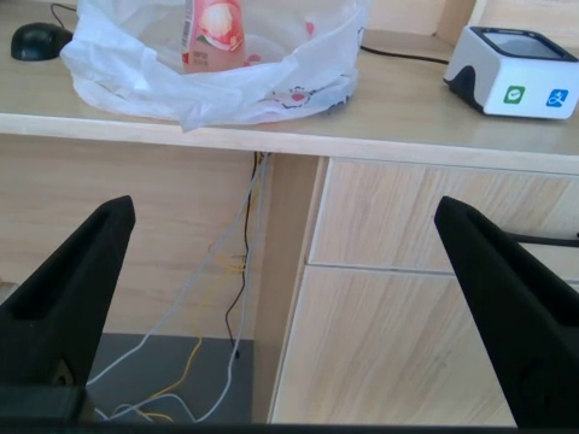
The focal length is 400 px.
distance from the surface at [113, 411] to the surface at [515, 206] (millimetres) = 1057
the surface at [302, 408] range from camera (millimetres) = 612
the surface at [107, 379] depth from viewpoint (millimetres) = 1050
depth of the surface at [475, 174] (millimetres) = 390
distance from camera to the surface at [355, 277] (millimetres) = 463
